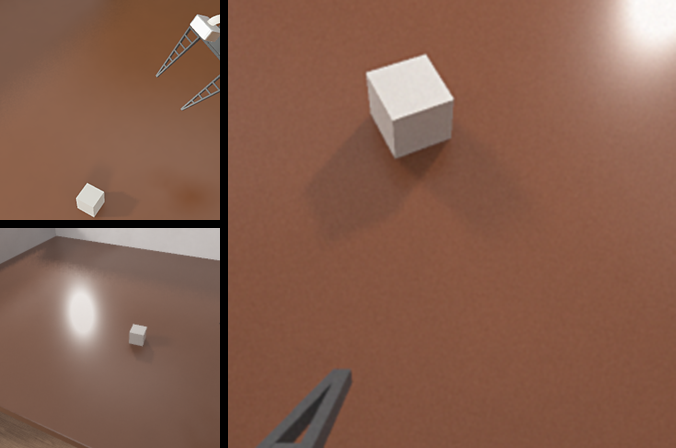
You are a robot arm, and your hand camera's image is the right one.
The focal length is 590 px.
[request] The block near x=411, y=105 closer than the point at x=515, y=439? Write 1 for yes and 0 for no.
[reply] 0
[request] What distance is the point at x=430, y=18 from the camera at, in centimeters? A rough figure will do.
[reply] around 47 cm
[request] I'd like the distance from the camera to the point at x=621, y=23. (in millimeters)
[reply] around 481 mm
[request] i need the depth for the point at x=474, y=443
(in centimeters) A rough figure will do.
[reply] around 32 cm
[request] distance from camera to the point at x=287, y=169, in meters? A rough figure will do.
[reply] around 0.40 m
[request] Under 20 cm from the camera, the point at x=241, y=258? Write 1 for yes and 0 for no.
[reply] 0
